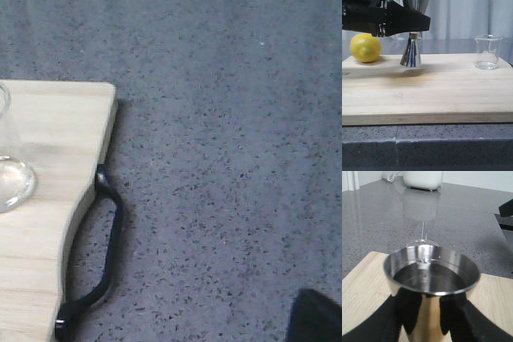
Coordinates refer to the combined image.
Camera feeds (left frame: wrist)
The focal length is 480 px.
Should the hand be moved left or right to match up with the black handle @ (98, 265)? Left
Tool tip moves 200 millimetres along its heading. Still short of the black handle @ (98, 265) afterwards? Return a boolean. False
